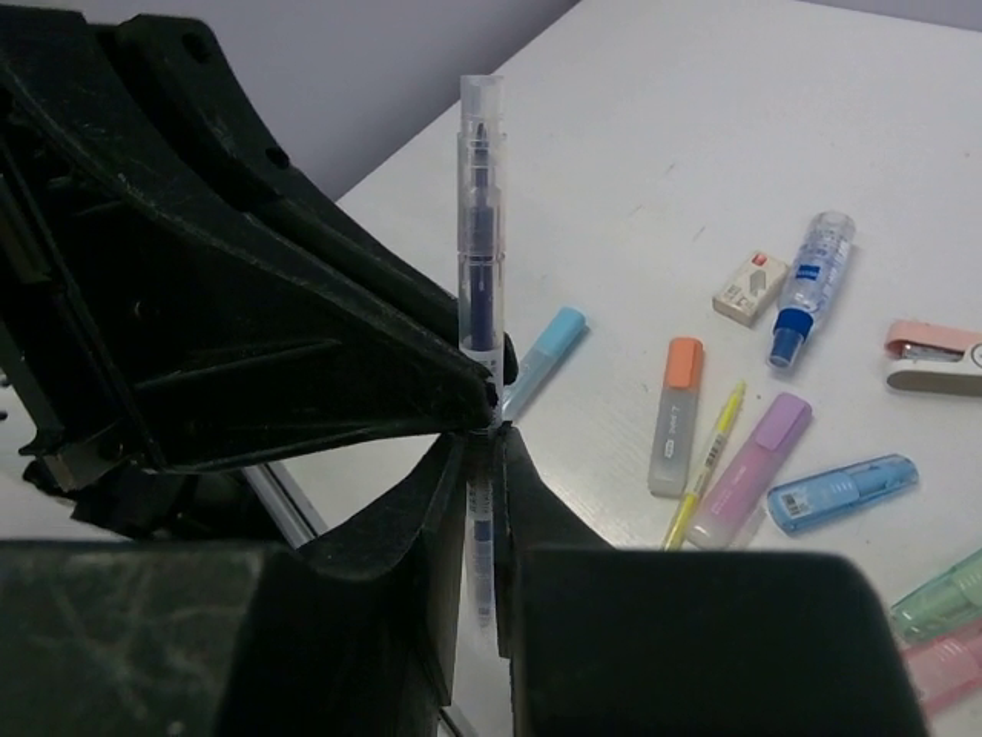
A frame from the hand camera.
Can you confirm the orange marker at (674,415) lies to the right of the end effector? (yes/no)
Yes.
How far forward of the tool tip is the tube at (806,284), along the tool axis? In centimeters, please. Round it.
About 23 cm.
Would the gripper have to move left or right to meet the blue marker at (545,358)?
Right.
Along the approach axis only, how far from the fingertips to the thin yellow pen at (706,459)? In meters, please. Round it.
About 0.12 m.
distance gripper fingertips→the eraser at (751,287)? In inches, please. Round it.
About 14 in.
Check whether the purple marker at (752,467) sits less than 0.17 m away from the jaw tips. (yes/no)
No.
